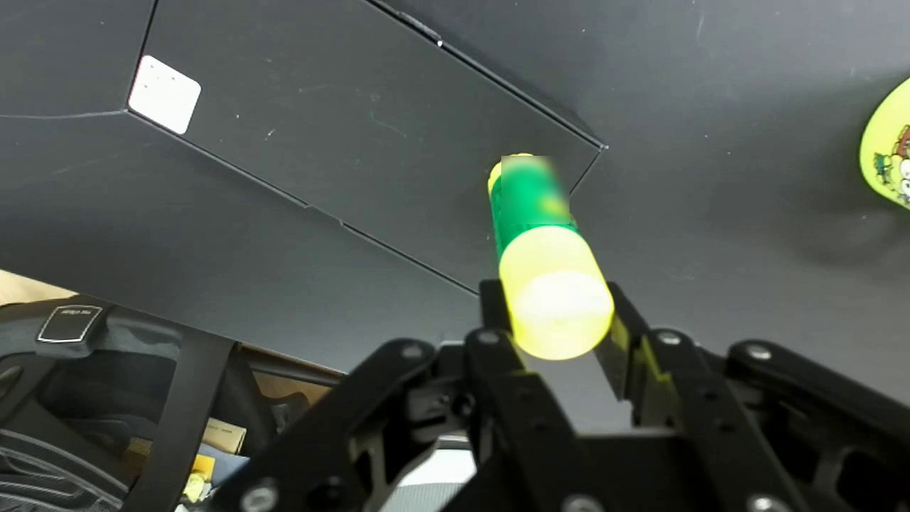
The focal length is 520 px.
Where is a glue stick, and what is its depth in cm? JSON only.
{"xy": [554, 285], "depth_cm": 14.5}
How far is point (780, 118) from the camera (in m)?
0.308
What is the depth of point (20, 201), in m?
0.337
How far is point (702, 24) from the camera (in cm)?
28.5
